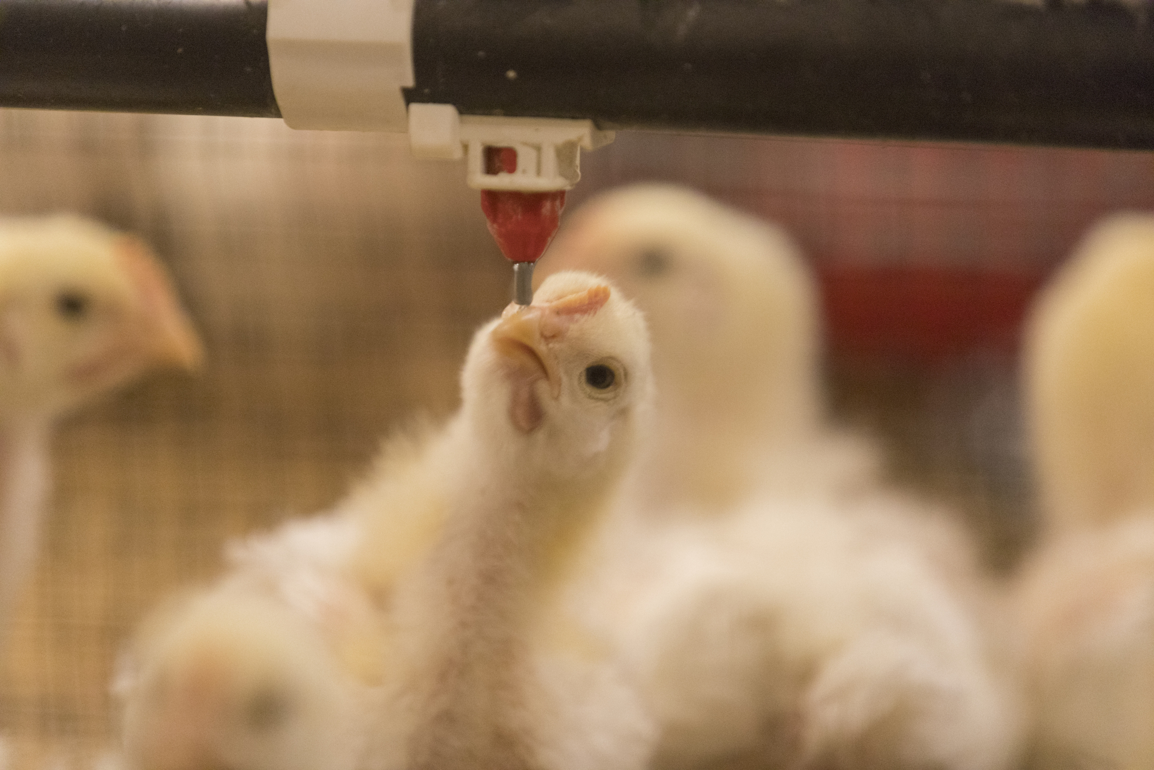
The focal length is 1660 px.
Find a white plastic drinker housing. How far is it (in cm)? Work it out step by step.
Position in the image: (517, 134)
Endpoints: (409, 132), (607, 143)
Apparent span = sqrt((607 - 409)^2 + (143 - 132)^2) = 198 px
Real span: about 4.5 cm
Distance from the camera = focal length * real span / apparent span = 1660 * 4.5 / 198 = 37.7 cm
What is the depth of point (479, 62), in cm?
36.8
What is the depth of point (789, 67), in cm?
36.6
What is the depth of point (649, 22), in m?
0.366
